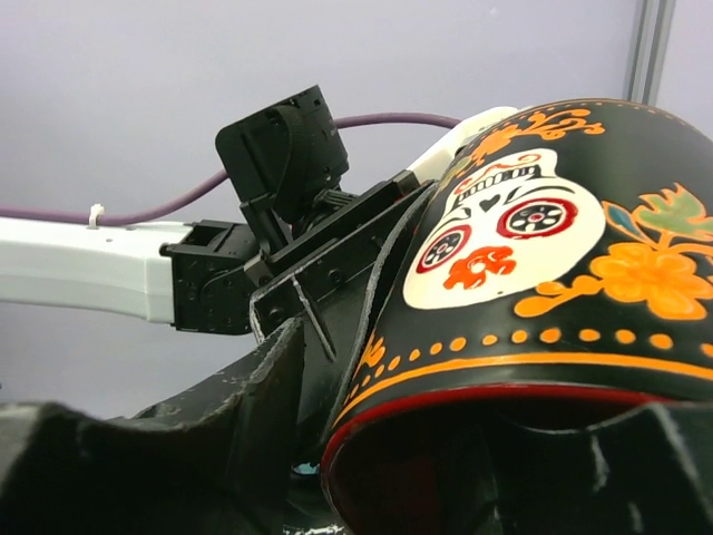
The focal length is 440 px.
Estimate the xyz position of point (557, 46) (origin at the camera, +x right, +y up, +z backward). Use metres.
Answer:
(0.266, 0.306, -0.584)

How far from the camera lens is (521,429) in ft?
0.182

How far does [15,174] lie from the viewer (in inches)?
22.48

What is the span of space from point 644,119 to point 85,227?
302mm

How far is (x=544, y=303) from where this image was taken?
6.6cm

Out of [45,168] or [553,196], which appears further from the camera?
[45,168]

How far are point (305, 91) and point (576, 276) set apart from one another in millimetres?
211

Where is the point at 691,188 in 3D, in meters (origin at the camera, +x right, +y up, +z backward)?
(0.067, 0.017, -0.087)

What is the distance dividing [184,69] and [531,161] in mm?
567

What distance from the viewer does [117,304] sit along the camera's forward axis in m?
0.274

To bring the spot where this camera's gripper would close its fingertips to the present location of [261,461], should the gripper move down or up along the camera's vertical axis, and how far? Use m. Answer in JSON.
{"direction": "down", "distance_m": 0.021}

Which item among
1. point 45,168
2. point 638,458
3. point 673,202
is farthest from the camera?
point 45,168

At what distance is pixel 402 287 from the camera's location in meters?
0.099

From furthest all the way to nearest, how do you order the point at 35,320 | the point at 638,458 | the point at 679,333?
the point at 35,320 → the point at 679,333 → the point at 638,458

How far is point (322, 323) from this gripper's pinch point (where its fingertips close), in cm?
1.9

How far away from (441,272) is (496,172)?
0.036 meters

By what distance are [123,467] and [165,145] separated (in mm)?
609

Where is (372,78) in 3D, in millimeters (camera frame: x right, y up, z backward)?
(15, 256, -575)

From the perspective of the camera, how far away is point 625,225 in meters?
0.076

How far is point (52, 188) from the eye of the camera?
58.3 centimetres

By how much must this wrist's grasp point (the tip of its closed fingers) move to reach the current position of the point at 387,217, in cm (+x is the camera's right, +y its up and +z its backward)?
(1.3, 4.2, -3.4)

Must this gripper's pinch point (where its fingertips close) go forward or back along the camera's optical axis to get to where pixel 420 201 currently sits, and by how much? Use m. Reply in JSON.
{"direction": "forward", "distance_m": 0.028}

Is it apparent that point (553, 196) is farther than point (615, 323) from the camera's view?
Yes

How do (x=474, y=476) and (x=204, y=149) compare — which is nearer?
(x=474, y=476)

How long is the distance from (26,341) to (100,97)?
0.379 m

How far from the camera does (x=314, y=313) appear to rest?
16.8 cm

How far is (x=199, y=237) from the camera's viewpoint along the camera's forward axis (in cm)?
29.1
